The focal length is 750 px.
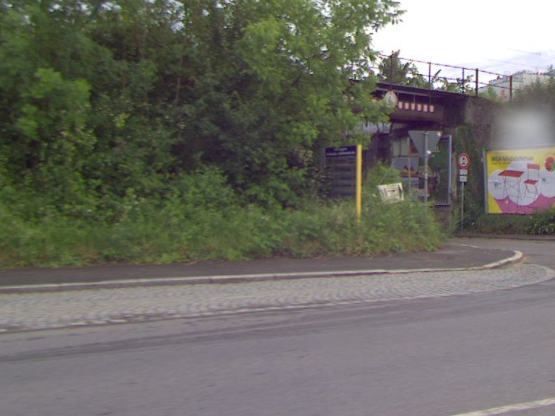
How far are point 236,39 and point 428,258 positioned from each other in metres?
6.04

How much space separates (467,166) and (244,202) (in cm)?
1797

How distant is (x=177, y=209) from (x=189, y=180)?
86 cm

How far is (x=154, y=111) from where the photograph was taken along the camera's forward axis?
53.1ft

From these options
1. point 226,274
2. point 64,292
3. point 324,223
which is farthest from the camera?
point 324,223

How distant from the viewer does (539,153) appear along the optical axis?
91.1 feet

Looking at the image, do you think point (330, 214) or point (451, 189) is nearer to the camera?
point (330, 214)

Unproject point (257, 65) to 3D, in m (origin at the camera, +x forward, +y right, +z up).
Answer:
(14.34, -0.36, 2.63)

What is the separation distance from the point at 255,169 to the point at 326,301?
24.4 feet

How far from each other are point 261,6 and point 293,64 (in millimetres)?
1365

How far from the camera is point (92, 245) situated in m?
12.6

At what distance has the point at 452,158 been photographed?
30.5 m

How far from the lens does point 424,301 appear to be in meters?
8.45

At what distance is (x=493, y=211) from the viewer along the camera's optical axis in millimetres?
29171

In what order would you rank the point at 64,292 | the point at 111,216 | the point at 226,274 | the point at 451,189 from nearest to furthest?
the point at 64,292
the point at 226,274
the point at 111,216
the point at 451,189

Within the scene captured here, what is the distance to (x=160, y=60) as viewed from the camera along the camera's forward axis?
15.8 m

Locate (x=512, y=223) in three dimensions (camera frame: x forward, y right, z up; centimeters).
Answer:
(2826, 916, -60)

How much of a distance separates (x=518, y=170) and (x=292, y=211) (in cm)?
1702

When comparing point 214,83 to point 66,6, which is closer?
point 66,6

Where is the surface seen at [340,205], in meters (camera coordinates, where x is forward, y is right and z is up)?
(14.86, 1.27, 0.05)

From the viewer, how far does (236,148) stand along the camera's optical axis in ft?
49.6

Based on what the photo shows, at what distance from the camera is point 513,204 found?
94.7 ft

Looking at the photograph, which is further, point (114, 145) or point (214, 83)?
point (214, 83)
